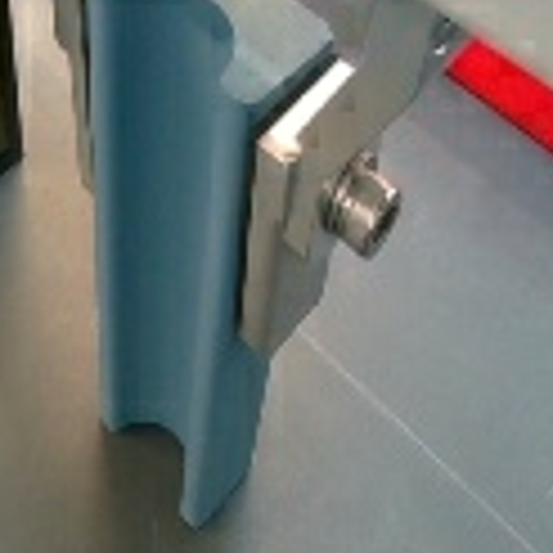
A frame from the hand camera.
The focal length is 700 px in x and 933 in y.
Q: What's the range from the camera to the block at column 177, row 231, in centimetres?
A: 14.9 centimetres or so.
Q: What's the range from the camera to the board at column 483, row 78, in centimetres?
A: 29.6 centimetres or so.
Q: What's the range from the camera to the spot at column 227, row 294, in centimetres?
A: 13.6 centimetres or so.
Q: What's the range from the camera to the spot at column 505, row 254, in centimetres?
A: 25.5 centimetres or so.
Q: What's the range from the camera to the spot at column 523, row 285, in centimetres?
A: 24.9 centimetres or so.
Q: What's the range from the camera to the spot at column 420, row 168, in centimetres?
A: 27.2 centimetres or so.
